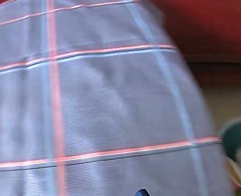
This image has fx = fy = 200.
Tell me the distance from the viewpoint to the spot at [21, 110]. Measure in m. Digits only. 0.25
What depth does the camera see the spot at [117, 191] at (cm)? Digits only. 20
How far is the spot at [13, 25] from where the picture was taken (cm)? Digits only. 36
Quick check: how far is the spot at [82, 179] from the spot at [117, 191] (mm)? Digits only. 41
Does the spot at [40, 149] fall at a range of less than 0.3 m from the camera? Yes
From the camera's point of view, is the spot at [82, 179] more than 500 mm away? No
